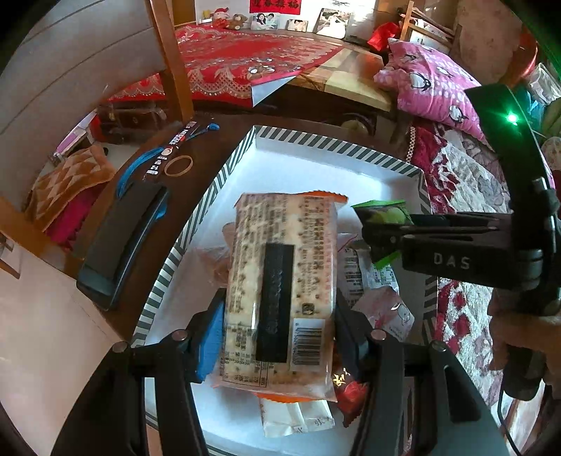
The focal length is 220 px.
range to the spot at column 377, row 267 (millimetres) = 171
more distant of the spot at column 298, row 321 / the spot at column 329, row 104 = spot at column 329, row 104
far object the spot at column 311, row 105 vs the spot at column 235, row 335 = spot at column 311, row 105
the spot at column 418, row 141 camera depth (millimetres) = 320
